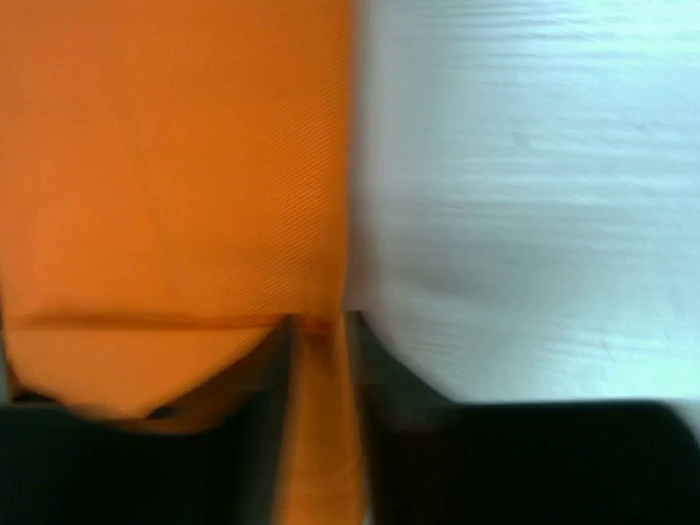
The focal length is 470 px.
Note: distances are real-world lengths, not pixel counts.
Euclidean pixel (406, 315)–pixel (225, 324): 7.2 centimeters
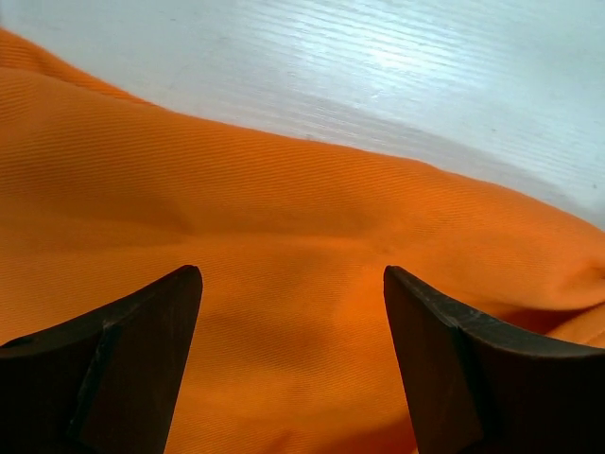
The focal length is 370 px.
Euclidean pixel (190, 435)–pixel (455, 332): 17.2 centimeters
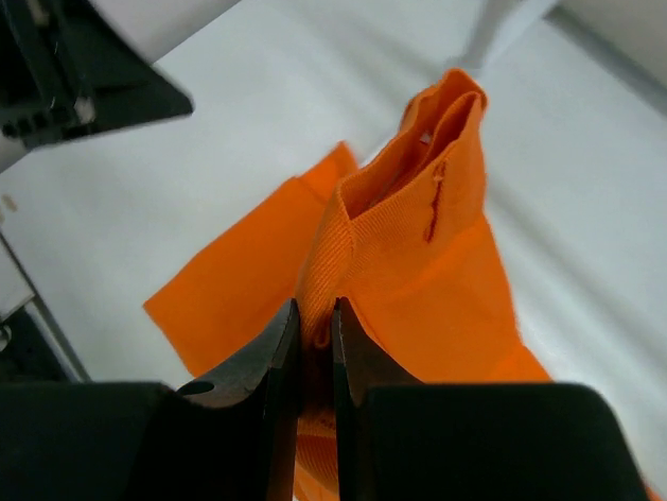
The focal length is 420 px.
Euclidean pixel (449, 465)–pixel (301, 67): 57.0 centimeters
